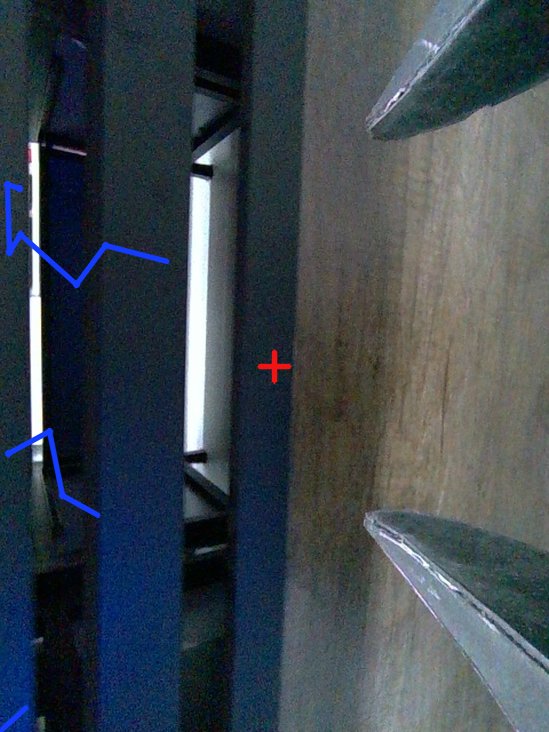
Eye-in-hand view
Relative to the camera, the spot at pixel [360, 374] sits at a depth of 0.27 m.
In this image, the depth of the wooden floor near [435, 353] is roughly 0.28 m.
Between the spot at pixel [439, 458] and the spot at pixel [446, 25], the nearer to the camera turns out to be the spot at pixel [446, 25].
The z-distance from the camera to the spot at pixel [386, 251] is 0.26 m.
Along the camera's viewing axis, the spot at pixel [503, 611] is 0.07 m out.
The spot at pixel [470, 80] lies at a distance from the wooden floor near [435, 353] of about 0.21 m.
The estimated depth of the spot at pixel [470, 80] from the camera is 0.08 m.
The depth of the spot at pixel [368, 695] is 0.29 m.
